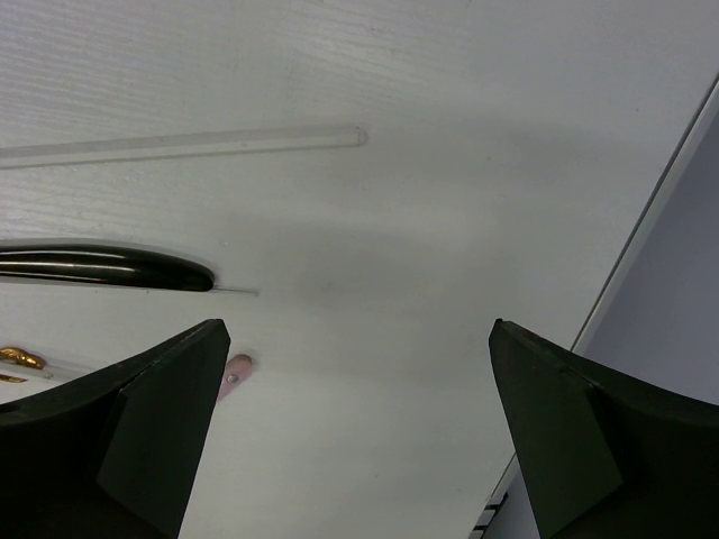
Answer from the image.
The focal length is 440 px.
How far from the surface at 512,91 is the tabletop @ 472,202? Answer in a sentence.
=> Measured in 3D, the distance from the tabletop @ 472,202 to the surface at 512,91 is 5.3 cm.
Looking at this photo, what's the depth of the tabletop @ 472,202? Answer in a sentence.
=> The tabletop @ 472,202 is at a depth of 21.7 cm.
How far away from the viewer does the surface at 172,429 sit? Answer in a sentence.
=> The surface at 172,429 appears at a camera distance of 10.8 cm.
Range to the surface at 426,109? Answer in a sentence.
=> Measured from the camera, the surface at 426,109 is 19.1 cm away.
